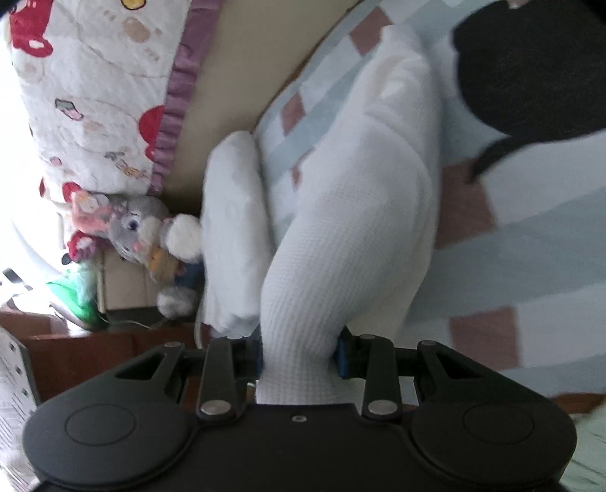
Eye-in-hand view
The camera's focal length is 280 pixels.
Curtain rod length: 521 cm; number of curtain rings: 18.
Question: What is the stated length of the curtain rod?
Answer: 521 cm

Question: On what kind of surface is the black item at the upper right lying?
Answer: The black item is lying on a patterned fabric with blue-grey, white and brown areas.

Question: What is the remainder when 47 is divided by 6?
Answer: The remainder is 5.

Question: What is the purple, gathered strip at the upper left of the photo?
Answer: It is a ruffled trim along the edge of a printed white fabric.

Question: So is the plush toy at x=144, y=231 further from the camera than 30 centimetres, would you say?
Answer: Yes.

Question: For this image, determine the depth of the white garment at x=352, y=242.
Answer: 12.3 centimetres.

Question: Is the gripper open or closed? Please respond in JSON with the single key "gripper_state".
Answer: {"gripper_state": "closed"}

